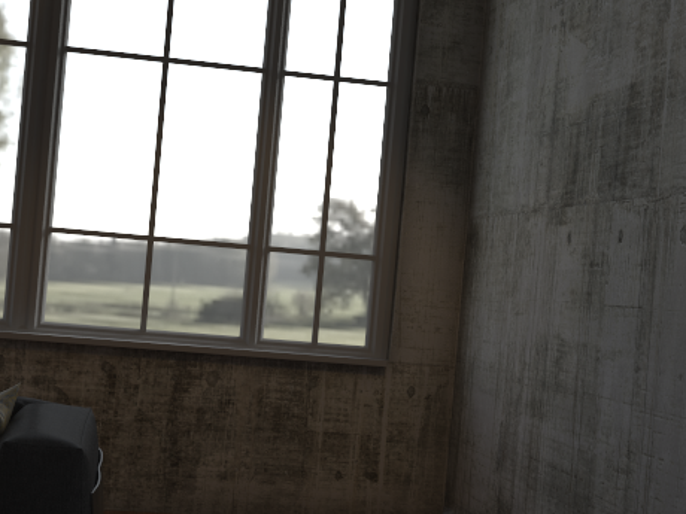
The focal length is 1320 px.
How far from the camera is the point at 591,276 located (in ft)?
19.4

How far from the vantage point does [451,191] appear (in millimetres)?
7882

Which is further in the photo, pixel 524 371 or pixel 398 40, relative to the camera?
pixel 398 40

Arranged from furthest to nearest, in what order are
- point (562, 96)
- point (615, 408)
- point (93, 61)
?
point (93, 61) > point (562, 96) > point (615, 408)

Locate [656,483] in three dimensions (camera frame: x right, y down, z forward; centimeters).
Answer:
(120, 87, 507)

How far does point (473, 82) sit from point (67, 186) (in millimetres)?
2465

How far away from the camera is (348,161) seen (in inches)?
309

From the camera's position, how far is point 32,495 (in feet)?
13.3

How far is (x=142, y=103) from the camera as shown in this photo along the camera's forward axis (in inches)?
300

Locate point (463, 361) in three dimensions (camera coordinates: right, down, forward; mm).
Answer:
(700, 611, 7737)

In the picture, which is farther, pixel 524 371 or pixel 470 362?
pixel 470 362

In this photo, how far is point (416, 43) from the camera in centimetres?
786

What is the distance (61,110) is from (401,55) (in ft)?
6.61

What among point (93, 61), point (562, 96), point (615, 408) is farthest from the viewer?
point (93, 61)

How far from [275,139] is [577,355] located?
8.35 ft

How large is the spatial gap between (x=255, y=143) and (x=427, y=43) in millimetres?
1180

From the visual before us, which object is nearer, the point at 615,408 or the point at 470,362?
the point at 615,408

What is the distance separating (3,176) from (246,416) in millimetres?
1953

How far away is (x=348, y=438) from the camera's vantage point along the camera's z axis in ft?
25.4

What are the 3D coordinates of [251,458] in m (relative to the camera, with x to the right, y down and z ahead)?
(-0.53, 1.17, 7.65)

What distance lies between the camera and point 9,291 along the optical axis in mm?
7445

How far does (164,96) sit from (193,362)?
1.55 meters

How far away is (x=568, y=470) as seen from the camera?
19.6 ft
